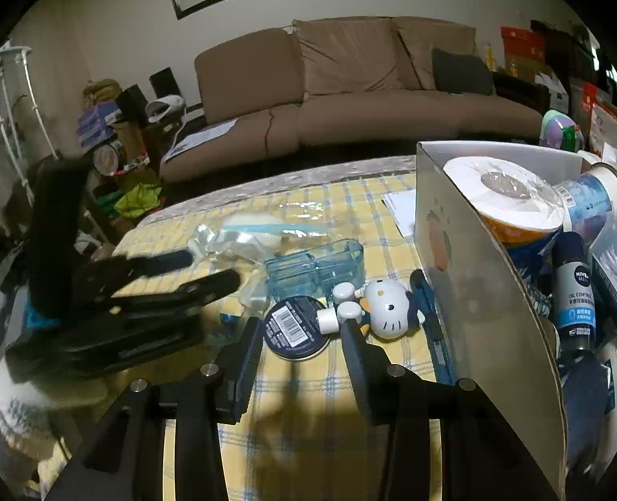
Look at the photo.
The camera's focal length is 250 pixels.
[request] Checking: how far is the yellow-and-blue checked worktop at (307, 401) from point (208, 166)? Give it in centimeters.
[reply] 87.7 cm.
[request] Is the yellow-and-blue checked worktop at (307, 401) in excess of 40 cm from the lens?
[reply] No.
[request] Relative to the camera, is the white cat-shaped ceramic figurine at (381, 309) farther off than point (264, 116)?
[reply] No.
[request] Tell me the distance between the camera and the barcode label at (298, 328). Give it in centimeters.
[reply] 18.4 cm.
[request] Camera-to-point (428, 266) range? Give it in centimeters.
[reply] 19.8 cm.
[request] Which object lies further away from the lens, point (208, 166) or point (294, 89)?
[reply] Point (294, 89).
[request] Please give distance of the barcode label at (298, 328) from point (262, 182). Give it in centimeters.
[reply] 30.8 cm.
[request] What's the depth of point (360, 80) in this frame? Give it in centimeters.
[reply] 98.0 cm.
